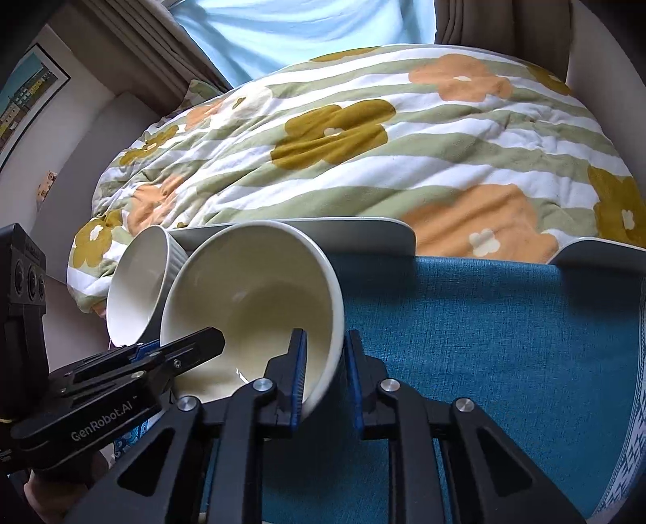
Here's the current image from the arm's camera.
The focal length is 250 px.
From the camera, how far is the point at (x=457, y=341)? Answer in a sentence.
The z-distance from the camera to the point at (x=457, y=341) is 128 mm.
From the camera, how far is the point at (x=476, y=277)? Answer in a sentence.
The z-distance from the camera to the point at (x=476, y=277) is 133 mm.
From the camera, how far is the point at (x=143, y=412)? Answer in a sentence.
The z-distance from the camera to the point at (x=143, y=412) is 66 mm.
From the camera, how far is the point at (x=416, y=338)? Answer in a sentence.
The z-distance from the camera to the point at (x=416, y=338) is 137 mm.
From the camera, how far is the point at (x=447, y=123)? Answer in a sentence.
The z-distance from the camera to the point at (x=447, y=123) is 393 mm.
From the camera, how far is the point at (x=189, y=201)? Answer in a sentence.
The z-distance from the camera to the point at (x=189, y=201) is 577 mm.
